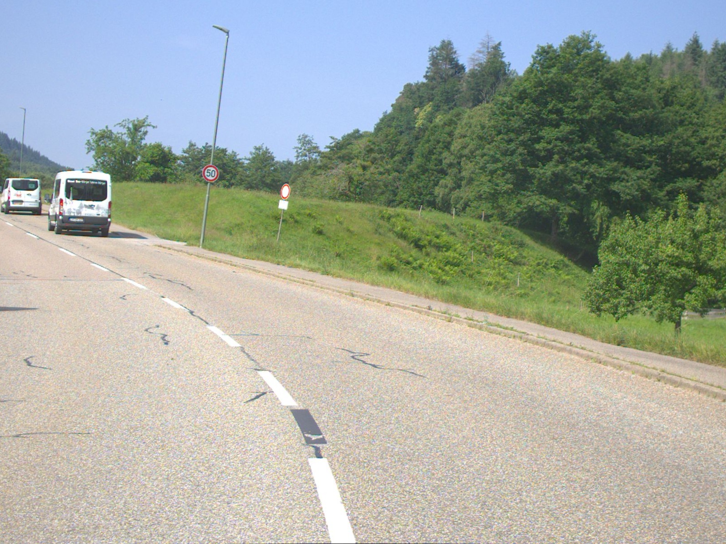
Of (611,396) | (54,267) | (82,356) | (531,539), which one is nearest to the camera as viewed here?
(531,539)

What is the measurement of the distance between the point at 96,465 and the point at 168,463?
1.56 feet

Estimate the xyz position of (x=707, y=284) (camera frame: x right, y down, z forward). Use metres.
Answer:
(10.97, 0.39, 49.62)

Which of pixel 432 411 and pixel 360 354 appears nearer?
pixel 432 411

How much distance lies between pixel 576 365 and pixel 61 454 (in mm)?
8299

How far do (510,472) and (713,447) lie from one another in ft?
6.64

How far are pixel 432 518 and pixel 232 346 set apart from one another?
11.1 meters

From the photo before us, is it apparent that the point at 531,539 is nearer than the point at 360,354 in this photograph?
Yes

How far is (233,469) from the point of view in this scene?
10.2 metres

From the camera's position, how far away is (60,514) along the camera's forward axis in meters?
8.57

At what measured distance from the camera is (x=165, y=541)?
7842mm

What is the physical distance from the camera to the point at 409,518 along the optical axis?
27.9 feet

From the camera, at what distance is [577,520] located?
853cm

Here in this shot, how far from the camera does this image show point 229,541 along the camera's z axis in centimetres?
782

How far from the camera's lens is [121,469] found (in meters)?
10.1

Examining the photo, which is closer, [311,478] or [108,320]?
[311,478]

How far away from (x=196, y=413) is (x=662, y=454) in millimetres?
4053

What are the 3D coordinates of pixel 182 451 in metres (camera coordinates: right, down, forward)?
(-1.27, 1.26, 10.96)

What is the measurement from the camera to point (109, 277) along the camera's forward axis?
33.3 m

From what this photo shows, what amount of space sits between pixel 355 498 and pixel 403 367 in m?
8.03

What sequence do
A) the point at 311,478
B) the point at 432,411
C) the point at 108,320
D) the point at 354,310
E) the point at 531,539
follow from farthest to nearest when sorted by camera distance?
1. the point at 354,310
2. the point at 108,320
3. the point at 432,411
4. the point at 311,478
5. the point at 531,539

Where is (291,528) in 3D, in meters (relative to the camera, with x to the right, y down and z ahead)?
(-0.38, 1.36, 8.26)

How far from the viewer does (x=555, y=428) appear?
40.4ft
